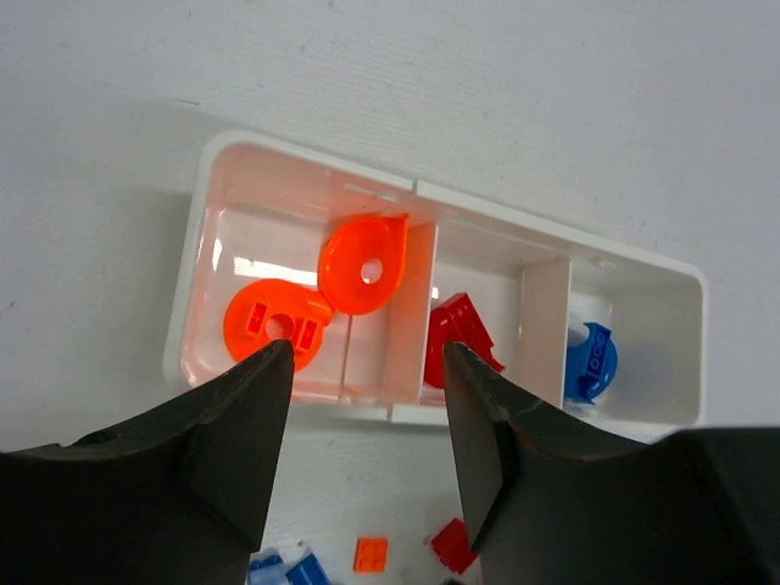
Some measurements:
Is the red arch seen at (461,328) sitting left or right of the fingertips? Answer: Right, no doubt.
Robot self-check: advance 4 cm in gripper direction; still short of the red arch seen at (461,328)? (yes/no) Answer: Yes.
